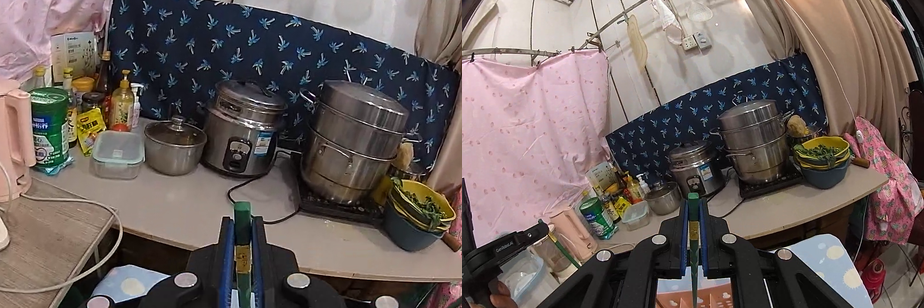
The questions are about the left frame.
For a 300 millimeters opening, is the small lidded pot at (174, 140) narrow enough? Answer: Yep
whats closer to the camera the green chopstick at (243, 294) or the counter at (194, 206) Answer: The green chopstick, by the look of it.
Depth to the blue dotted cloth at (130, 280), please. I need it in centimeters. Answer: I'd say 48.9 centimeters.
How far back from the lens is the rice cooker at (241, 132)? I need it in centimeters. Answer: Close to 80.6 centimeters.
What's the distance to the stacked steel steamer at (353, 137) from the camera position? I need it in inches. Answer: I'd say 27.7 inches.
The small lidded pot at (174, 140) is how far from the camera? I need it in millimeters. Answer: I'd estimate 781 millimeters.
